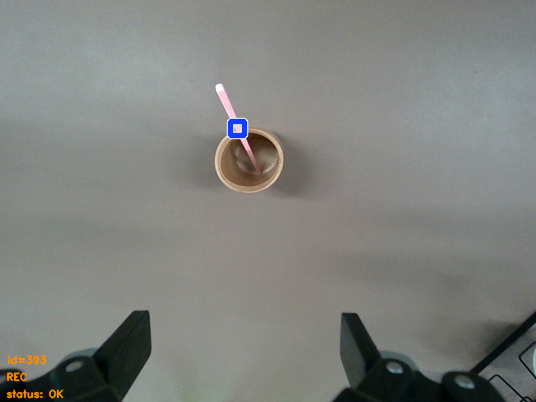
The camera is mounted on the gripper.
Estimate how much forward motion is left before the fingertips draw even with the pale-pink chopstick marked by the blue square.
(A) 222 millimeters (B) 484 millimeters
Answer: (A)
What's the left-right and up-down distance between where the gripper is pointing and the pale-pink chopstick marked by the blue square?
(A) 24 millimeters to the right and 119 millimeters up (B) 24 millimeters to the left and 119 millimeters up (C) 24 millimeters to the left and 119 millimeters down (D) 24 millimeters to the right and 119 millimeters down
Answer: (B)
